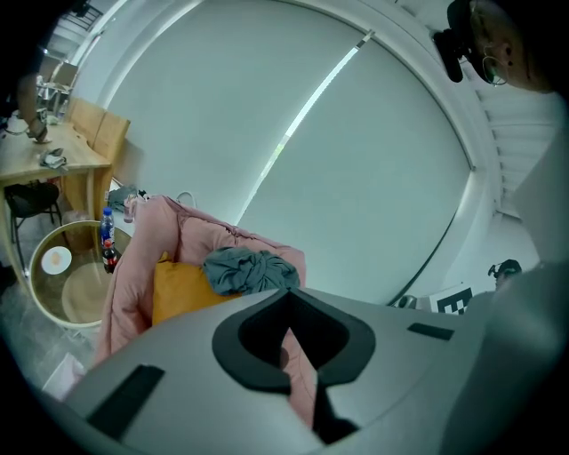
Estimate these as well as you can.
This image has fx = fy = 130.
Question: how far away is the cloth at (250, 269) from the camera in this shot
Measure in inches. Number only.
Answer: 14.1

Question: Tell me the distance from the camera to the surface at (411, 208). Measure in inches. Number only.
Answer: 31.5

Question: So how far away from us is the cushion at (179, 289) in this picture, in inches? Number only.
Answer: 10.7

Question: Of the two, the surface at (188, 305) and the surface at (324, 128), which is closest to the camera?
Answer: surface at (188, 305)

Question: please estimate depth for the surface at (203, 301)
Measure in inches. Number only.
Answer: 11.2

Question: distance from camera to the surface at (244, 272), in inches? Number only.
Answer: 13.8

Question: From the surface at (324, 128), how far is the surface at (188, 305), in inches? Number only.
Answer: 37.1

